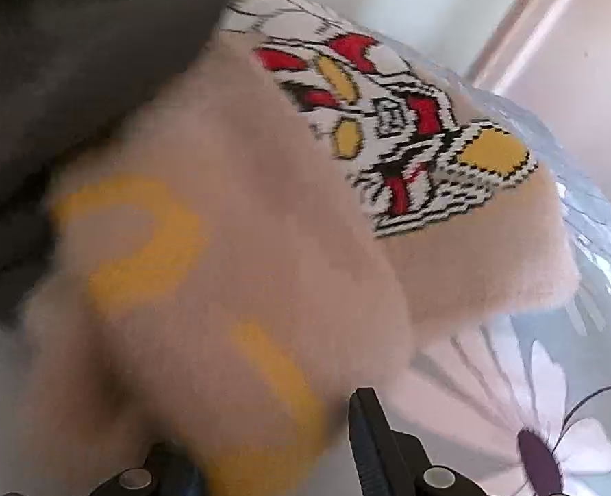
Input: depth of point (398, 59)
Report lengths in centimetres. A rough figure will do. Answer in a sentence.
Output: I'd say 23 cm.
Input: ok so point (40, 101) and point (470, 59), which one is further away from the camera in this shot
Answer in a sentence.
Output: Point (470, 59) lies farther out.
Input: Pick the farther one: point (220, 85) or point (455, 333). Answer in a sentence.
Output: The farther one is point (455, 333).
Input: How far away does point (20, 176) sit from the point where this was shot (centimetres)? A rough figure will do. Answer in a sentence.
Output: It's roughly 12 cm from the lens.
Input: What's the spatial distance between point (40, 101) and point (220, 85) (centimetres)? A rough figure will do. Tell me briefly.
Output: Estimated: 7 cm.
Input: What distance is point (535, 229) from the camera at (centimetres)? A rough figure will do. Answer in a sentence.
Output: I'd say 21 cm.
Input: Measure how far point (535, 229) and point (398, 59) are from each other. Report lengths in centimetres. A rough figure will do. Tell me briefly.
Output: 13 cm
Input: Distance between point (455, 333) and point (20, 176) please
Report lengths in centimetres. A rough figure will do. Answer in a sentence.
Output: My estimate is 20 cm.
